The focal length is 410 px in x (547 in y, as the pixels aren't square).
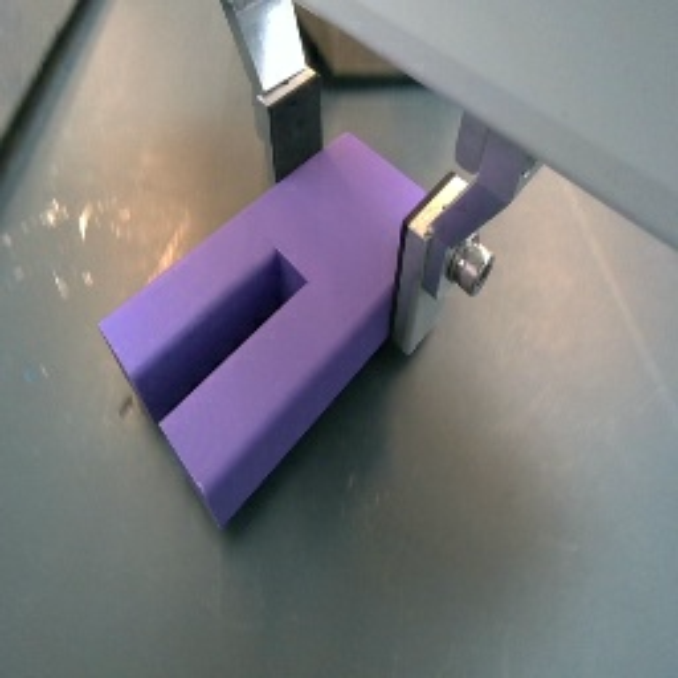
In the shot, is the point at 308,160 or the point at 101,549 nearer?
the point at 101,549

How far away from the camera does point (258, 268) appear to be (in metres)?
0.138

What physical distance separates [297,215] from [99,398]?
0.080 meters

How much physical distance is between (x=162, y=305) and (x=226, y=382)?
0.101 ft

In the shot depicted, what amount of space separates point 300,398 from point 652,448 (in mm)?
108

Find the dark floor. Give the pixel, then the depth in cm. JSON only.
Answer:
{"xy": [531, 504], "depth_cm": 11.8}

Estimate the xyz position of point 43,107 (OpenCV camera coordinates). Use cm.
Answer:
(-14.5, -8.7, 20.6)

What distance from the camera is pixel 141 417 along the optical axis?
0.421 ft

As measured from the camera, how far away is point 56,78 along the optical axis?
0.218 metres

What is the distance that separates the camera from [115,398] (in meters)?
0.131

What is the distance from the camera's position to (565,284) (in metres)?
0.156

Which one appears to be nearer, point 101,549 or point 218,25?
point 101,549

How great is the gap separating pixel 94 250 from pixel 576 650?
0.606 ft

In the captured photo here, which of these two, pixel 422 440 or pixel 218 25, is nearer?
pixel 422 440

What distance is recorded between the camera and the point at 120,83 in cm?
21.6

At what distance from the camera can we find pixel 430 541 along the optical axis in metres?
0.113

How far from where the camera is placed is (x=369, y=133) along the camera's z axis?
0.650ft

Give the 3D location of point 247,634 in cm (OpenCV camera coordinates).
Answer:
(-2.1, 5.5, 10.2)
